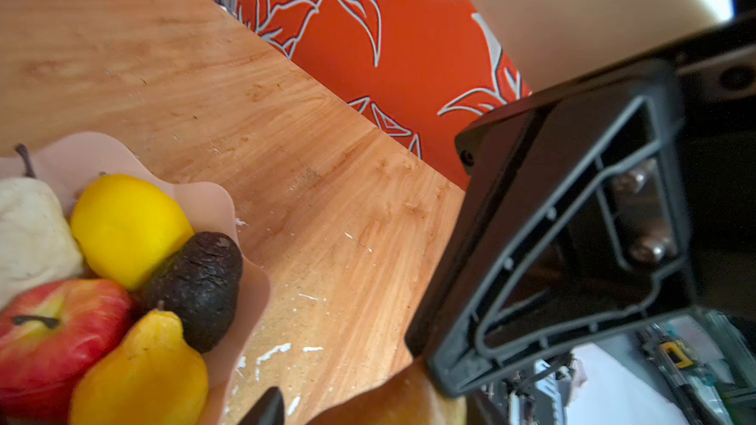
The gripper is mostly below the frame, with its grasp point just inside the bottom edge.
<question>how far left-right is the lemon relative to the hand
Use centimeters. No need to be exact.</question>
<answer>left: 16</answer>
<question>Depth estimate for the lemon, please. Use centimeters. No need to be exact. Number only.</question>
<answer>19</answer>
